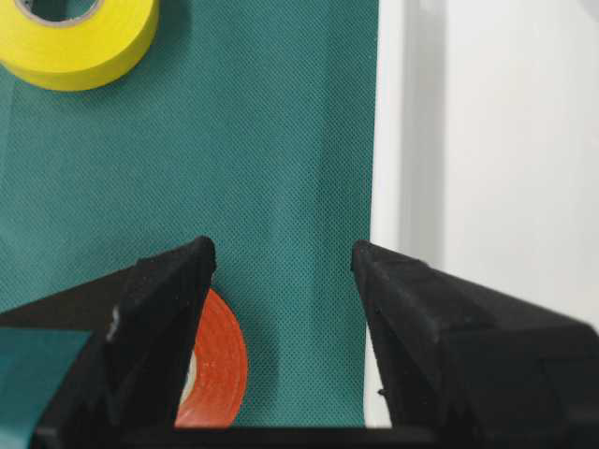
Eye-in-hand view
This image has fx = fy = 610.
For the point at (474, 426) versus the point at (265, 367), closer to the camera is the point at (474, 426).
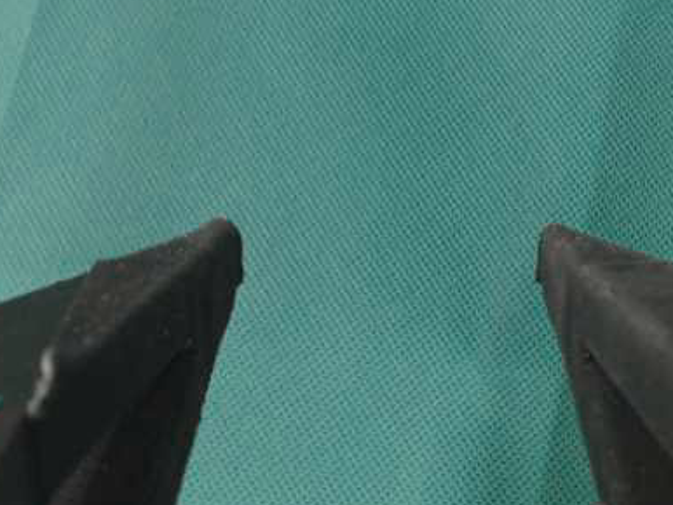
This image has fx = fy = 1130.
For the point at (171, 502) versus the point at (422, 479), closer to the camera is the point at (171, 502).
